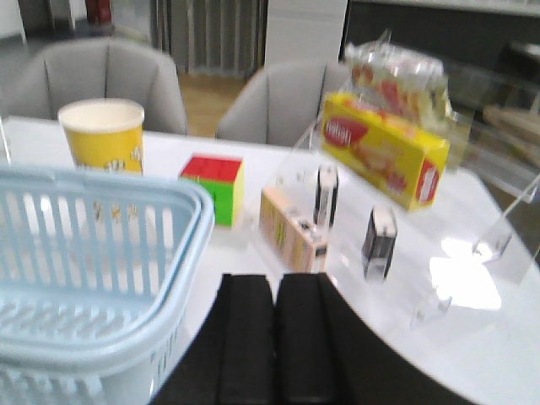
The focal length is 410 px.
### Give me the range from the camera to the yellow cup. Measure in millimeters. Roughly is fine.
Approx. 572mm.

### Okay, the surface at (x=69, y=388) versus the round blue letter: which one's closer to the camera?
No round blue letter in view, so I can't say.

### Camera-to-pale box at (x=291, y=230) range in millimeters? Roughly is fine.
Approx. 559mm.

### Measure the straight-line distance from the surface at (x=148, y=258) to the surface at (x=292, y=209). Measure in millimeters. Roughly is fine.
Approx. 207mm.

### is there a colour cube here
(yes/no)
Yes.

